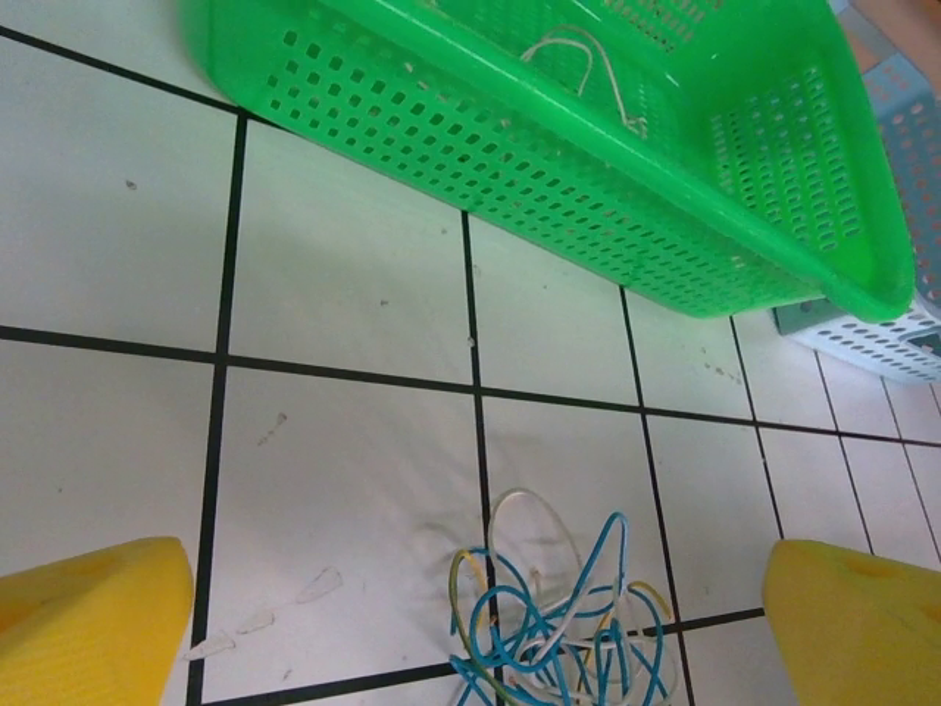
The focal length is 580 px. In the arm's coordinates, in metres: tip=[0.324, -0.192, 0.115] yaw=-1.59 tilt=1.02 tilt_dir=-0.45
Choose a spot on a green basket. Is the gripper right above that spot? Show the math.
Green basket: at (716, 69)
Where the gripper would land: (275, 590)
Offset right in the image ≈ 0.239 m
Offset up in the image ≈ 0.336 m
Image right, in the arm's axes = (cos(yaw), sin(yaw)) = (cos(-1.59), sin(-1.59)) = (-0.019, -1.000)
Image up, in the arm's axes = (-sin(yaw), cos(yaw)) = (1.000, -0.019)
Move = offset right × image right + offset up × image up = 0.239 × (-0.019, -1.000) + 0.336 × (1.000, -0.019) = (0.331, -0.245) m
Goal = tip + move = (0.324, -0.192) + (0.331, -0.245) = (0.655, -0.437) m
Distance to move = √(0.331² + (-0.245)²) = 0.412 m
Lined up (within 0.02 m)? 0.412 ≥ 0.02, so no
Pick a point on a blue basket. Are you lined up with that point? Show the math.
Blue basket: at (900, 349)
Where the gripper would land: (275, 590)
Offset right in the image ≈ 0.393 m
Offset up in the image ≈ 0.164 m
Image right, in the arm's axes = (cos(yaw), sin(yaw)) = (cos(-1.59), sin(-1.59)) = (-0.019, -1.000)
Image up, in the arm's axes = (-sin(yaw), cos(yaw)) = (1.000, -0.019)
Move = offset right × image right + offset up × image up = 0.393 × (-0.019, -1.000) + 0.164 × (1.000, -0.019) = (0.157, -0.396) m
Goal = tip + move = (0.324, -0.192) + (0.157, -0.396) = (0.481, -0.588) m
Distance to move = √(0.157² + (-0.396)²) = 0.426 m
Lined up (within 0.02 m)? 0.426 ≥ 0.02, so no
